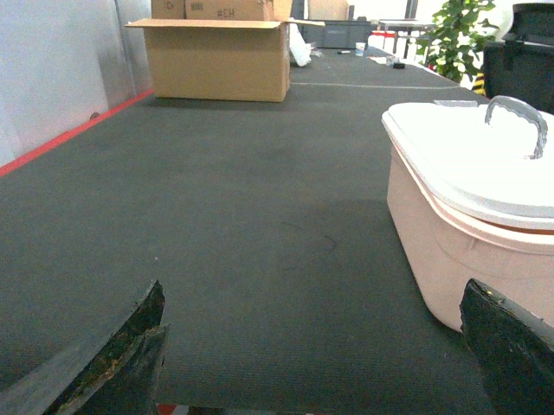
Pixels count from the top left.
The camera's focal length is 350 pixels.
Operator: By what amount is the spot at pixel (213, 144) deeper than the spot at pixel (339, 387)?
Robot: The spot at pixel (213, 144) sits 514mm further back.
Operator: What's the extra depth of the spot at pixel (402, 258) beyond the spot at pixel (160, 340)?
Robot: 368mm behind.
Operator: How far do you reckon the spot at pixel (339, 387) is from the spot at pixel (160, 340)?
Robot: Best guess: 271mm.
Operator: Camera-to-spot at pixel (54, 388) range?
Robot: Approximately 62mm.
Operator: Given the spot at pixel (224, 145) and the spot at pixel (424, 249), return the one closer to the camera.
Robot: The spot at pixel (424, 249) is nearer.
Operator: Say how far the spot at pixel (402, 258) is from the spot at pixel (213, 144).
Robot: It comes to 544mm.
